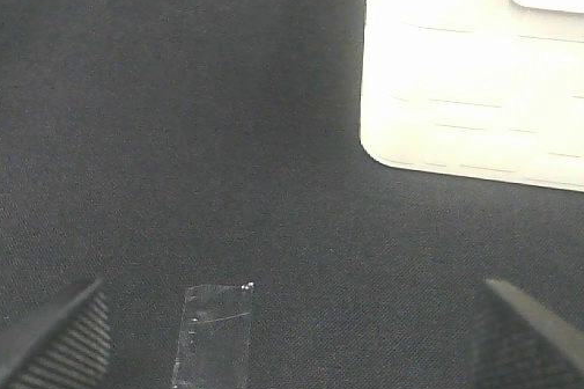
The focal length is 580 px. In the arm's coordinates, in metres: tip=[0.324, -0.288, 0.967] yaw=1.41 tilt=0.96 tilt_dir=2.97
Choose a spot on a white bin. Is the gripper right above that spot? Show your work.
White bin: at (497, 64)
Where the gripper would land: below the image
Gap right in the image ≈ 0.130 m
Gap up in the image ≈ 0.200 m
Image right, in the arm's axes = (cos(yaw), sin(yaw)) = (cos(1.41), sin(1.41)) = (0.160, 0.987)
Image up, in the arm's axes = (-sin(yaw), cos(yaw)) = (-0.987, 0.160)
Move = gap right × image right + gap up × image up = 0.130 × (0.160, 0.987) + 0.200 × (-0.987, 0.160) = (-0.177, 0.160) m
Target = tip + move = (0.324, -0.288) + (-0.177, 0.160) = (0.147, -0.128) m
Length of the move = √((-0.177)² + 0.160²) = 0.239 m
Lined up (within 0.02 m)? 0.239 ≥ 0.02, so no
